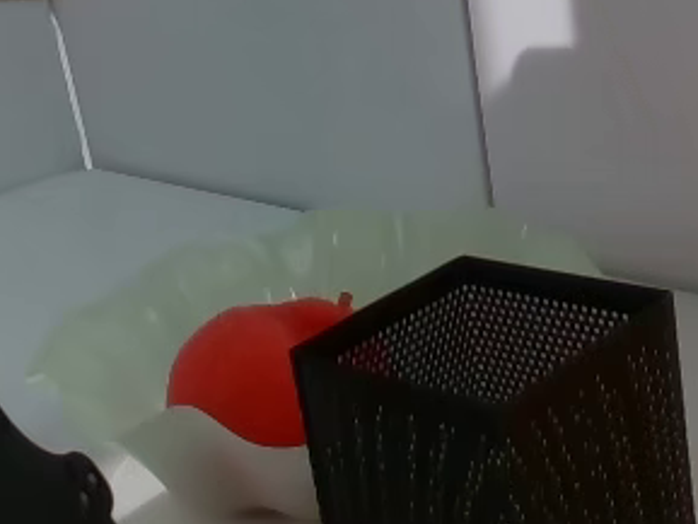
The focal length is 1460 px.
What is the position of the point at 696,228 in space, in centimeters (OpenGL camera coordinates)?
(15.1, 1.5, -64.2)

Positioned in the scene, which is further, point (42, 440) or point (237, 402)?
point (42, 440)

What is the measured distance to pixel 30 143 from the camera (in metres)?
1.015

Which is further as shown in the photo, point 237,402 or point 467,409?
point 237,402

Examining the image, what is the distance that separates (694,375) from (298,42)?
32.5cm

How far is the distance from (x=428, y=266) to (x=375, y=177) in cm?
17.5

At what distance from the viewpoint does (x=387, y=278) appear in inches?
24.86

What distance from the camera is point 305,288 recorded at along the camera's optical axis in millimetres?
639

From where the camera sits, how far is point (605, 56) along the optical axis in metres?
0.646

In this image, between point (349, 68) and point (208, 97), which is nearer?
point (349, 68)

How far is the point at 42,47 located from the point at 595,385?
0.727 meters

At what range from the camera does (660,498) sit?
383 millimetres

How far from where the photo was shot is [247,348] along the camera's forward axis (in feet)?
1.665

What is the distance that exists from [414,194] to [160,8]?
22.8 centimetres

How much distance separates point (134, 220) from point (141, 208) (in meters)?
0.022

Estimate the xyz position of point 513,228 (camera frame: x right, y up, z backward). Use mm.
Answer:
(69, 14, -620)

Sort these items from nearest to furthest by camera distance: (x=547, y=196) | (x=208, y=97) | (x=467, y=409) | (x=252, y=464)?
(x=467, y=409)
(x=252, y=464)
(x=547, y=196)
(x=208, y=97)

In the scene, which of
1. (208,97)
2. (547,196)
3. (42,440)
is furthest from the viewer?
(208,97)

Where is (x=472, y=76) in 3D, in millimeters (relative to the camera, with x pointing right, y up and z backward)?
(60, 91, -713)

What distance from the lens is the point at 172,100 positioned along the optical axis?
0.924 metres

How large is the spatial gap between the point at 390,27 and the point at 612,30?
5.62 inches

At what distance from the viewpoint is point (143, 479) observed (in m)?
0.569

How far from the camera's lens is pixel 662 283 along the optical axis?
0.666 meters
